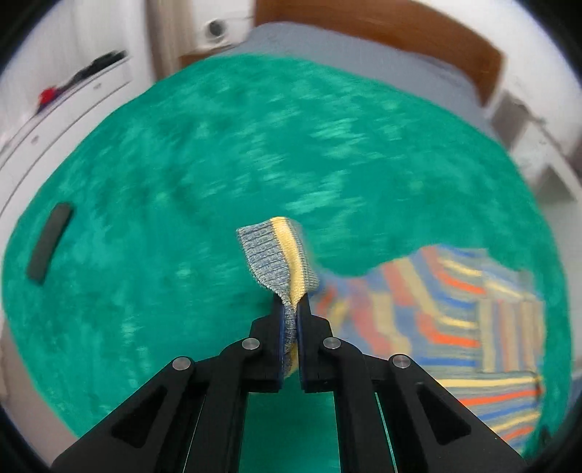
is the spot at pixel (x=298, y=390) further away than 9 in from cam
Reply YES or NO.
NO
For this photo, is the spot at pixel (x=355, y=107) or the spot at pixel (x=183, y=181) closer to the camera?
the spot at pixel (x=183, y=181)
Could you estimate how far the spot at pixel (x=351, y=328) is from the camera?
8.0 in
